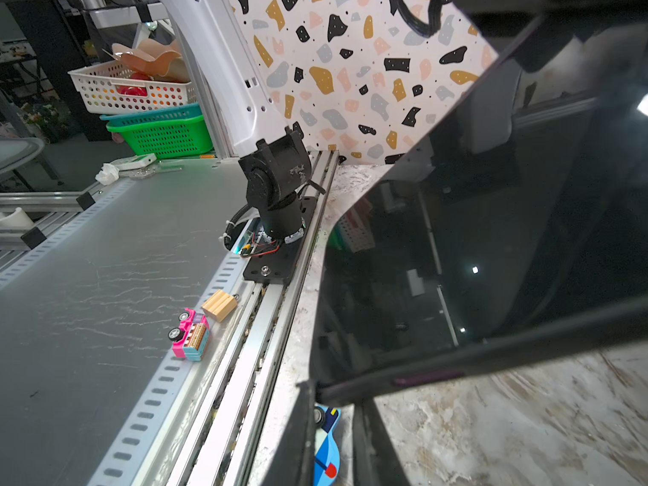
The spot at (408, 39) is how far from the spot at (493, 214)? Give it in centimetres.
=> 61.7cm
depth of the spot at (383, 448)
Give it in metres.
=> 0.063m
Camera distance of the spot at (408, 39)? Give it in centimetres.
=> 54.4cm
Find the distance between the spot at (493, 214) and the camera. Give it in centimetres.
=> 6.4cm
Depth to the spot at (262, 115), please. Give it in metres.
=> 0.346m
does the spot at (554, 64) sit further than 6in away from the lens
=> no
